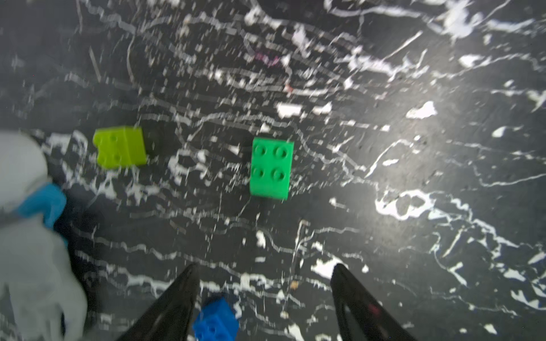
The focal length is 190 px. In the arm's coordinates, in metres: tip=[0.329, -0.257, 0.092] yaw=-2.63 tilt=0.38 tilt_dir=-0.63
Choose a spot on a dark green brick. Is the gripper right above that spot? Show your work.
Dark green brick: pixel (270, 167)
Going straight down, the gripper lands at: (281, 214)
Gap right in the picture: about -0.006 m
Gap up in the picture: about 0.044 m
Picture right, in the arm's axes = (cos(yaw), sin(yaw)) = (cos(-2.63), sin(-2.63)) = (-0.872, -0.490)
Picture up, in the arm's axes = (-sin(yaw), cos(yaw)) = (0.490, -0.872)
Move = gap right * picture right + gap up * picture up = -0.006 * (-0.872, -0.490) + 0.044 * (0.490, -0.872) = (0.027, -0.035) m
New position = tip + move = (0.329, -0.257) + (0.027, -0.035) = (0.356, -0.292) m
Length of the move = sqrt(0.027^2 + (-0.035)^2) = 0.044 m
Lined up (within 0.02 m)? 0.044 >= 0.02, so no
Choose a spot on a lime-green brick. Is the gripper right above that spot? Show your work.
Lime-green brick: pixel (119, 147)
Going straight down, the gripper lands at: (281, 214)
Gap right in the picture: about -0.139 m
Gap up in the picture: about 0.059 m
Picture right, in the arm's axes = (cos(yaw), sin(yaw)) = (cos(-2.63), sin(-2.63)) = (-0.872, -0.490)
Picture up, in the arm's axes = (-sin(yaw), cos(yaw)) = (0.490, -0.872)
Move = gap right * picture right + gap up * picture up = -0.139 * (-0.872, -0.490) + 0.059 * (0.490, -0.872) = (0.150, 0.017) m
New position = tip + move = (0.329, -0.257) + (0.150, 0.017) = (0.479, -0.240) m
Length of the move = sqrt(0.150^2 + 0.017^2) = 0.151 m
Lined up (within 0.02 m)? 0.151 >= 0.02, so no
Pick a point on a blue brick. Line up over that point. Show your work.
Blue brick: pixel (215, 320)
Going straight down, the gripper lands at: (281, 214)
Gap right in the picture: about -0.060 m
Gap up in the picture: about -0.095 m
Picture right, in the arm's axes = (cos(yaw), sin(yaw)) = (cos(-2.63), sin(-2.63)) = (-0.872, -0.490)
Picture up, in the arm's axes = (-sin(yaw), cos(yaw)) = (0.490, -0.872)
Move = gap right * picture right + gap up * picture up = -0.060 * (-0.872, -0.490) + (-0.095) * (0.490, -0.872) = (0.006, 0.112) m
New position = tip + move = (0.329, -0.257) + (0.006, 0.112) = (0.335, -0.145) m
Length of the move = sqrt(0.006^2 + 0.112^2) = 0.112 m
Lined up before the move (within 0.02 m)? 0.112 >= 0.02, so no
